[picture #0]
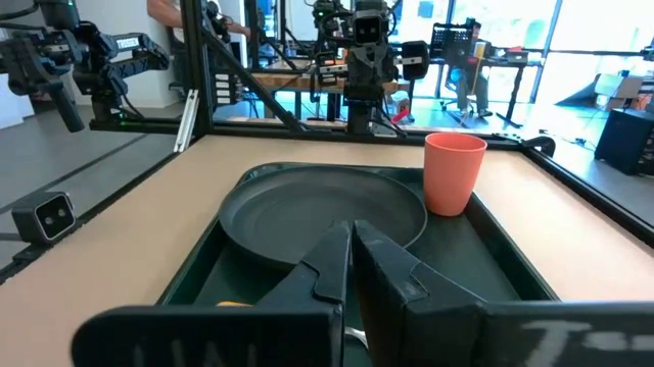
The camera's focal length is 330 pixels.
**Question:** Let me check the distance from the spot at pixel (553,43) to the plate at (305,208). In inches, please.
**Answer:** 192.8 in

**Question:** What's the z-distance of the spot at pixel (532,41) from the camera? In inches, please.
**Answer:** 161.7 in

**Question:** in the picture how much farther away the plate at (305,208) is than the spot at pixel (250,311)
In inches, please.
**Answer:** 17.0 in

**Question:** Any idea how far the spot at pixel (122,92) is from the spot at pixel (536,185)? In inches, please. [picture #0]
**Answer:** 34.7 in

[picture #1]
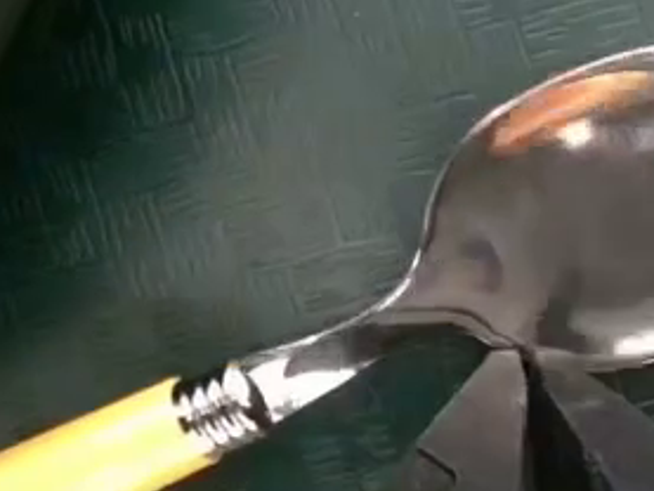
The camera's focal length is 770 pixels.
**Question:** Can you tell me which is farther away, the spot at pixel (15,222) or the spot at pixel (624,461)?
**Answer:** the spot at pixel (15,222)

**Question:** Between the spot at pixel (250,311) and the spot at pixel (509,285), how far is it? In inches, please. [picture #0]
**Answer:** 14.9 in

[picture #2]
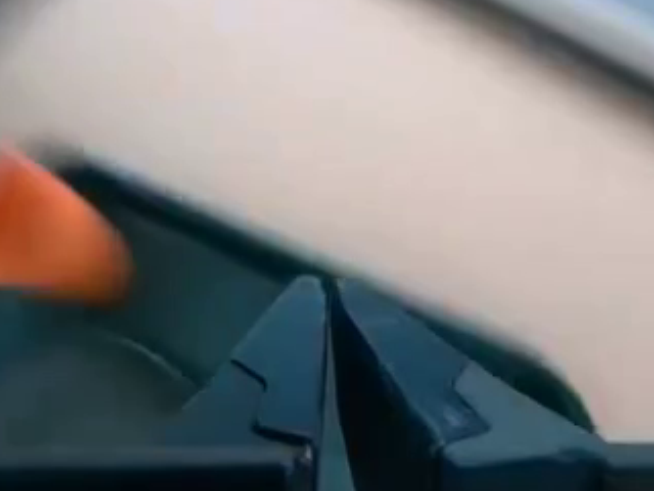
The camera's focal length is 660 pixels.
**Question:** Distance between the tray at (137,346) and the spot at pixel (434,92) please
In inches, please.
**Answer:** 10.2 in

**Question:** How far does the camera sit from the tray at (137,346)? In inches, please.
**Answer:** 17.4 in

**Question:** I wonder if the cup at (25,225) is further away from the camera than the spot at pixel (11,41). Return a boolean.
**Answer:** false

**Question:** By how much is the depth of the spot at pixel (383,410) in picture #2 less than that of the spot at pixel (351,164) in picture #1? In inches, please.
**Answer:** 1.4 in

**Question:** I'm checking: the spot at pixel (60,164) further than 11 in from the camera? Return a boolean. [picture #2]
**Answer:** true

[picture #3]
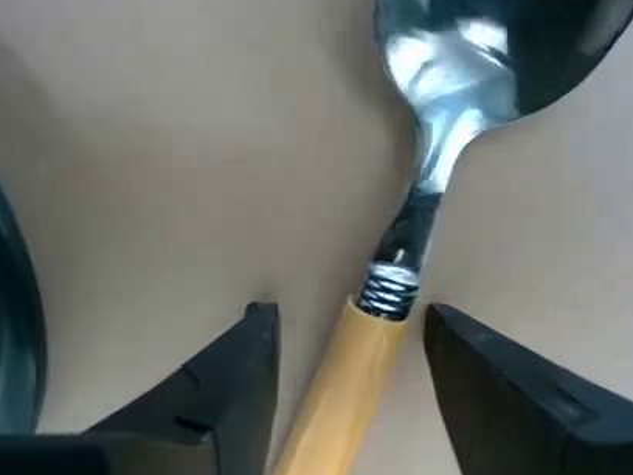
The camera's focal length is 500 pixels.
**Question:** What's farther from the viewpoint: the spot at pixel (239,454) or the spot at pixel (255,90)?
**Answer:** the spot at pixel (255,90)

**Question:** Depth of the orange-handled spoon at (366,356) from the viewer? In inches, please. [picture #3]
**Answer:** 3.9 in

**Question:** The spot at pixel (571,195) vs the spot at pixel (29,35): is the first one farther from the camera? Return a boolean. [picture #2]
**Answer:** false

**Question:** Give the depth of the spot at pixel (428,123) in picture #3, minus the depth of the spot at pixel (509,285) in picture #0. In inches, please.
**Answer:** -10.2 in

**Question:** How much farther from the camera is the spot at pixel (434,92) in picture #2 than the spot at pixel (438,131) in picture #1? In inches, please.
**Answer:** 13.1 in

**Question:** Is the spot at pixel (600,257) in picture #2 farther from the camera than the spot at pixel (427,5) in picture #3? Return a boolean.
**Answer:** true

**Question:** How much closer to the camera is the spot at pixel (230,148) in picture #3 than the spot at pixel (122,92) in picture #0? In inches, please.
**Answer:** 26.3 in

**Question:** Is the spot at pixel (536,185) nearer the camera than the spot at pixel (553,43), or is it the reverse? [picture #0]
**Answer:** the spot at pixel (536,185)

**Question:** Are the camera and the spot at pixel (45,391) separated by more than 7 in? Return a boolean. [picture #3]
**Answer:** false

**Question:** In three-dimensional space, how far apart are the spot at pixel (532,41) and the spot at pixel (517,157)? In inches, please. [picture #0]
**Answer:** 172.2 in

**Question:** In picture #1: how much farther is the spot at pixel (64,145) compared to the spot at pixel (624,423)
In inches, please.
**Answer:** 1.9 in

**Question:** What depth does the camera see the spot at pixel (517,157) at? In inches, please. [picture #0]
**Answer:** 27.8 in

